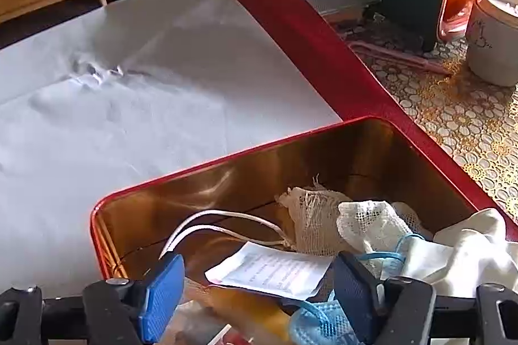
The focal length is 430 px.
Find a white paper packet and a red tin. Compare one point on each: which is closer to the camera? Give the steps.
White paper packet: pixel (272, 269), depth ≈ 19.8 cm
Red tin: pixel (207, 167), depth ≈ 22.7 cm
Depths: 19.8 < 22.7
Answer: white paper packet
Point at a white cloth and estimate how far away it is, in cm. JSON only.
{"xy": [473, 252], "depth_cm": 14.8}
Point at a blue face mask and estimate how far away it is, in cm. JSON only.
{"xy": [320, 334], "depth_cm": 15.7}
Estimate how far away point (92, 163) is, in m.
0.308
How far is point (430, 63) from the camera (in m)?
0.421
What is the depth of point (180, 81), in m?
0.379
